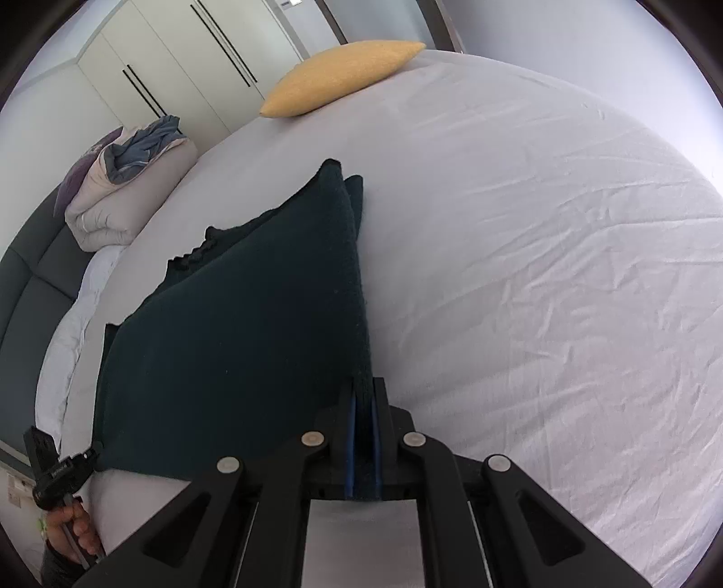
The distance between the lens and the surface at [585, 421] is 3.6 in.
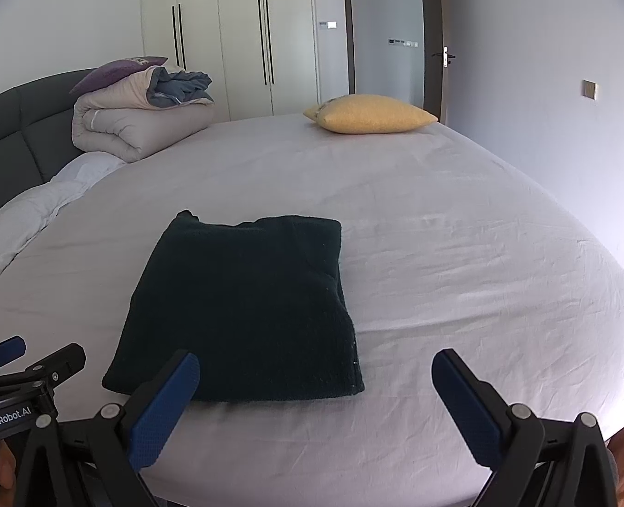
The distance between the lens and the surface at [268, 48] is 73.0 in.
